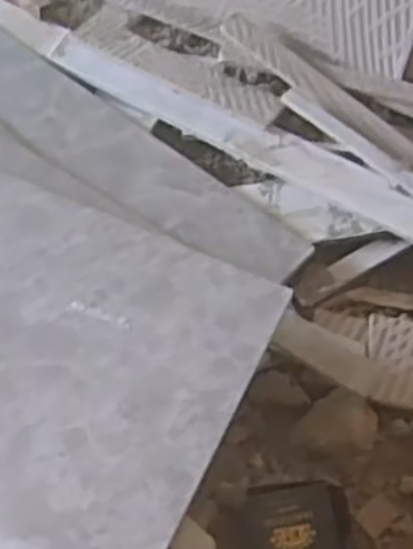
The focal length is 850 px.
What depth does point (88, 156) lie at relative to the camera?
0.807 metres

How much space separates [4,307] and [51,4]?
477 millimetres

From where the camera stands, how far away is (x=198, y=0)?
94.5 cm

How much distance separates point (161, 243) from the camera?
0.656m

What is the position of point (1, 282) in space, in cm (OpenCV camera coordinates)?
(-15.4, 0.6, 63.4)

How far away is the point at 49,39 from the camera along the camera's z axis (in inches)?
36.13

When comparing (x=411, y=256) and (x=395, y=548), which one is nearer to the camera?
(x=395, y=548)

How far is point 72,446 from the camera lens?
1.875 feet

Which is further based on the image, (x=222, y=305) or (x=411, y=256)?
(x=411, y=256)

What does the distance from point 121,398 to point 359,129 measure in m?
0.414

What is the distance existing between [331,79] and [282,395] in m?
0.351

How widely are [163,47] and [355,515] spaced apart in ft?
1.705

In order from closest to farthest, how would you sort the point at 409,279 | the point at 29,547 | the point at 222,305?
1. the point at 29,547
2. the point at 222,305
3. the point at 409,279

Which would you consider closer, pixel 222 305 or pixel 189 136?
pixel 222 305

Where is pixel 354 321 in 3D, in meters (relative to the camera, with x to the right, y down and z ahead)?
(0.131, 0.042, 0.757)

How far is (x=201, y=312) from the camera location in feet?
2.040

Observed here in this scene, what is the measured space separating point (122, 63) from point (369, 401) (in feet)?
1.434

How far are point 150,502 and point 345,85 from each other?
1.666 feet

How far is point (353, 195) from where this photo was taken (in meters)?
0.800

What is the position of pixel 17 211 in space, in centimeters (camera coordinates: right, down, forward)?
(-15.0, -5.0, 66.8)

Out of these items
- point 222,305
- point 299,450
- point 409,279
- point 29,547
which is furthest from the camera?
point 409,279

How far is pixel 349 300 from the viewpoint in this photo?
76.9cm

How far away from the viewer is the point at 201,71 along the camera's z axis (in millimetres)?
889
